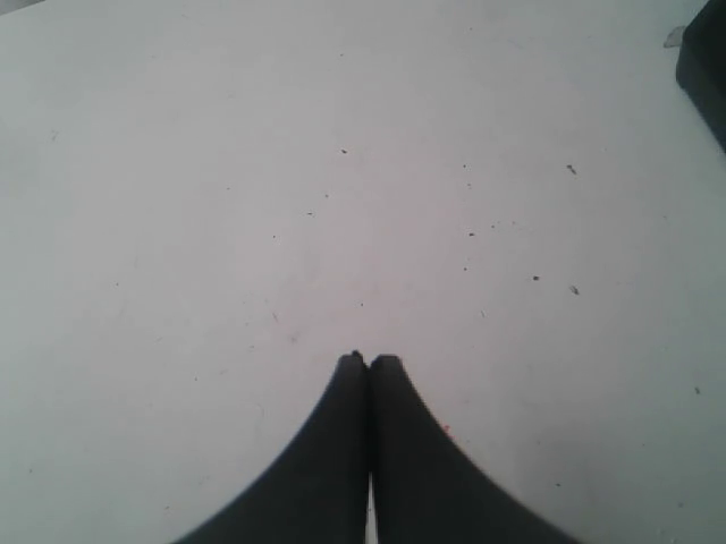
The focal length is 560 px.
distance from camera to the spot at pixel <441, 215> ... 31.6 cm.
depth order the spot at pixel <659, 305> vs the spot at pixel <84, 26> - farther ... The spot at pixel <84, 26>.
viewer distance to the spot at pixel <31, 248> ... 38.2 cm.
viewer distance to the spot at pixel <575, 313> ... 25.6 cm.
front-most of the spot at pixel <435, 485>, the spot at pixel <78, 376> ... The spot at pixel <435, 485>.
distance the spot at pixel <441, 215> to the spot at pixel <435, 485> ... 25.3 cm.
